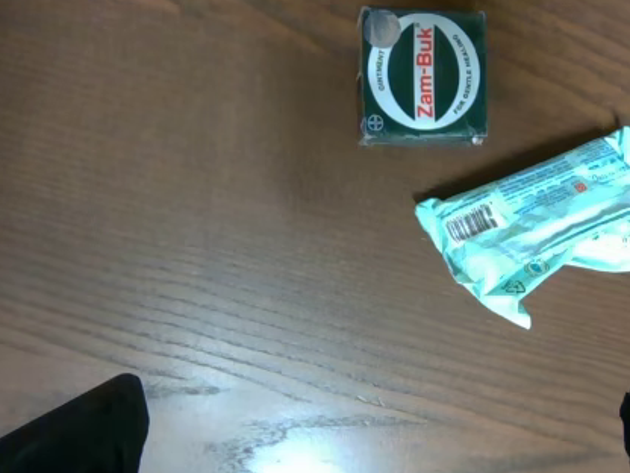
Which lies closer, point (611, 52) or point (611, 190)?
point (611, 190)

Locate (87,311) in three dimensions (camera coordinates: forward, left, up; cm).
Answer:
(26.2, 11.2, -3.7)

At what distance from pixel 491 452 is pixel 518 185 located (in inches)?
5.89

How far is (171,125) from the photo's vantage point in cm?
25.8

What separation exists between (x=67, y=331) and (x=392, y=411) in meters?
0.171

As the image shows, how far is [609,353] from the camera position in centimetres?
26.3

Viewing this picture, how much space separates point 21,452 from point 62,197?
0.210 m

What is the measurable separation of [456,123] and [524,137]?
0.053 metres

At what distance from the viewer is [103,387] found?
0.300ft

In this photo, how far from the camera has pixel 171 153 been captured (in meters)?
0.259

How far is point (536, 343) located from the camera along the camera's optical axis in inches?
10.34

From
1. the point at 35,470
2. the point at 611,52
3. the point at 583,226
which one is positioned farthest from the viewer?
the point at 611,52

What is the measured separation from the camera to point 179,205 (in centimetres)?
26.0

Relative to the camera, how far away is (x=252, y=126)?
0.846 ft

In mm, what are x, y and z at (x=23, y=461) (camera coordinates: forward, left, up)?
(73, 39, -31)

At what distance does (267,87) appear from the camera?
25.7 centimetres

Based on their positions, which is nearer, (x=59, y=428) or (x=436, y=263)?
(x=59, y=428)

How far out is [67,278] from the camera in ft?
0.857

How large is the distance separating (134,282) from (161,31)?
0.415 ft

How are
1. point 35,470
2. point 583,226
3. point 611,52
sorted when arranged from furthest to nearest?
1. point 611,52
2. point 583,226
3. point 35,470

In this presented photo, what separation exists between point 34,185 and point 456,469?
0.264m

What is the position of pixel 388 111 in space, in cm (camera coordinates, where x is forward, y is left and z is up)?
(23.3, -3.6, 6.0)

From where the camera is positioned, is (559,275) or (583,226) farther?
(559,275)
